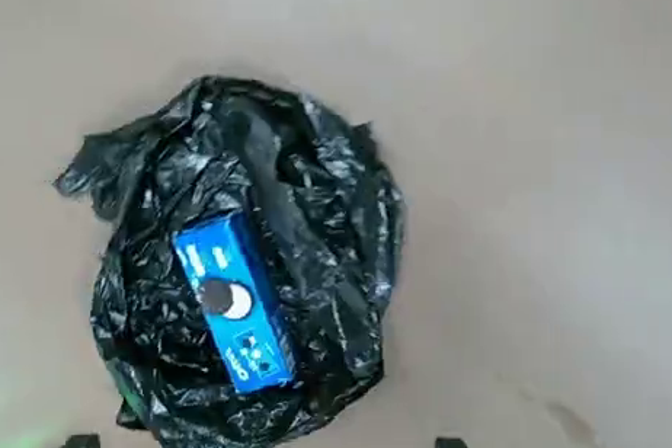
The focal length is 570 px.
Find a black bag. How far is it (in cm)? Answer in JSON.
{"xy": [255, 149], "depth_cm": 48.7}
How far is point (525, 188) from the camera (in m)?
0.537
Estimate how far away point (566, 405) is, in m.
0.594
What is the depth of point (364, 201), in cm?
48.5
